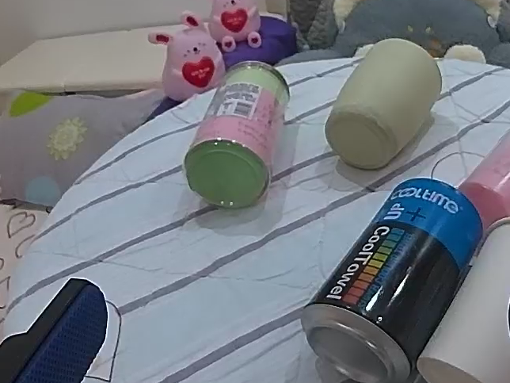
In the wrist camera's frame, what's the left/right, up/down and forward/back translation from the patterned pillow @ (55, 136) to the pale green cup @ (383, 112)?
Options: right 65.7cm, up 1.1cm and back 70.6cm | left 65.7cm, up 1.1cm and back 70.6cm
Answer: right 65.7cm, up 1.1cm and back 70.6cm
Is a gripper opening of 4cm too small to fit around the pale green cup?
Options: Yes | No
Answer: Yes
